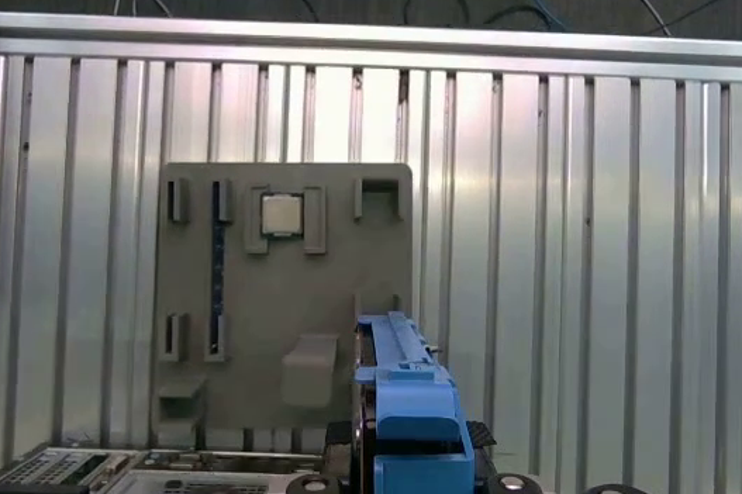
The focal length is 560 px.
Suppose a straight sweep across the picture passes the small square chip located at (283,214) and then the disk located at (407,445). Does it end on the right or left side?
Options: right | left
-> right
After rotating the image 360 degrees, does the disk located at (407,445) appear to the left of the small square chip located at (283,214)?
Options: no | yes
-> no
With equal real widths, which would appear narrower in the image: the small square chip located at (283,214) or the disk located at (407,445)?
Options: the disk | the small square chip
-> the small square chip
